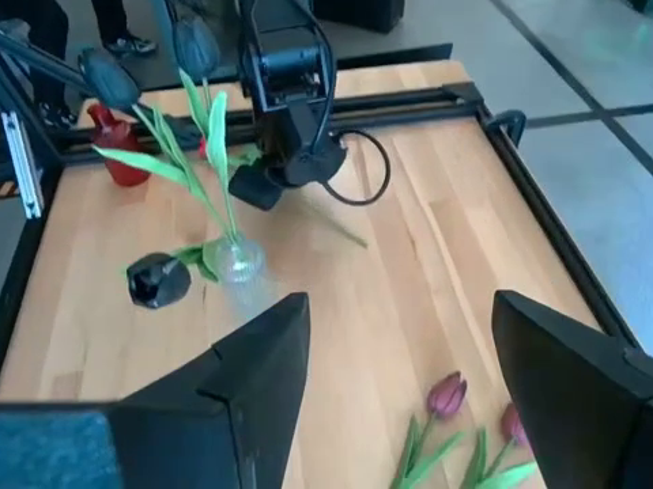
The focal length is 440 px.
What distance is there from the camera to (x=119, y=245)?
656 millimetres

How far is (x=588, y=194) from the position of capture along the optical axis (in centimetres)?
179.7

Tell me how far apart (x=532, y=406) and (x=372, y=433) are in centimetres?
42.1

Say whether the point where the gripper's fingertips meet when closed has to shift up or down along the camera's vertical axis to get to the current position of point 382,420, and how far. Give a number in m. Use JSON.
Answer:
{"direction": "down", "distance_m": 0.174}

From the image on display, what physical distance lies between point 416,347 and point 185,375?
48.9 cm

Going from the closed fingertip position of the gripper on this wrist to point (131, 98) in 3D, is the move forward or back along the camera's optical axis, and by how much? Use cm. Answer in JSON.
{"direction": "forward", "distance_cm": 23.4}

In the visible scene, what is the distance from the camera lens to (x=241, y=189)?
1.919ft

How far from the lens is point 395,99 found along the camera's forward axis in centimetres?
81.1

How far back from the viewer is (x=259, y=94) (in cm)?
46.6

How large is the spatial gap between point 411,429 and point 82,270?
48.6cm

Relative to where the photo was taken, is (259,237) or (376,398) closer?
(376,398)

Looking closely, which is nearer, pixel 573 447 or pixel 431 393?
pixel 573 447

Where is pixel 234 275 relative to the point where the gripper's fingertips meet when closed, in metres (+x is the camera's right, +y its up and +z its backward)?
(-0.119, -0.016, -0.390)

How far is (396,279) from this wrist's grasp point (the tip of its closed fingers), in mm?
487

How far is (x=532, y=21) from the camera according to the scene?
278.6cm

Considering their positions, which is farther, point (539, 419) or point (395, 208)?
point (395, 208)

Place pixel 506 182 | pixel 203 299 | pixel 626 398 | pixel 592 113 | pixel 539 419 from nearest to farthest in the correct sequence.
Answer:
pixel 626 398
pixel 539 419
pixel 203 299
pixel 506 182
pixel 592 113

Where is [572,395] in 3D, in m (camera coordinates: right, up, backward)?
(0.041, -0.025, -0.070)

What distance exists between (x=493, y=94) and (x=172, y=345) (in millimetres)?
2249

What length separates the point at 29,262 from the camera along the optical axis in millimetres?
643

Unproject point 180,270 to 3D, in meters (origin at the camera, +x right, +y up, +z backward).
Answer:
(-0.093, -0.017, -0.287)

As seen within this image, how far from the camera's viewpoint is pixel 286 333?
0.09m

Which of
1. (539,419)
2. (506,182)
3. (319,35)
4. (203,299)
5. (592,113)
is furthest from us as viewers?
(592,113)

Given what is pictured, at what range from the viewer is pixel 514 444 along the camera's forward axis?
1.481ft

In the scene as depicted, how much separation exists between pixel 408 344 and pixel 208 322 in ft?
0.82

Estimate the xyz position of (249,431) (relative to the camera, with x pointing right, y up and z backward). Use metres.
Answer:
(-0.012, -0.029, -0.069)

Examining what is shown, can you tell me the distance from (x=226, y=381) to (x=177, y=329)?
533 mm
